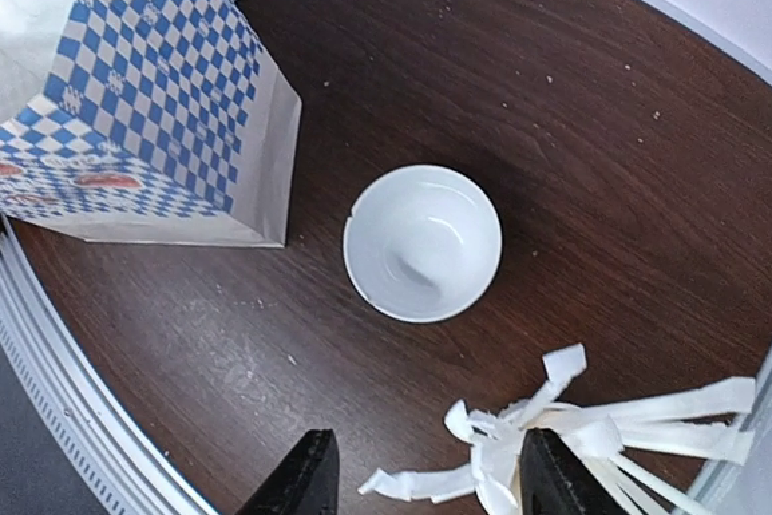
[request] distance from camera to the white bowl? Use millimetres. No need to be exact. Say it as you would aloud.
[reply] three hundred eighty-one millimetres
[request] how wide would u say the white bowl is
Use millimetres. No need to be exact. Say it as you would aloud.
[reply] one hundred seventeen millimetres
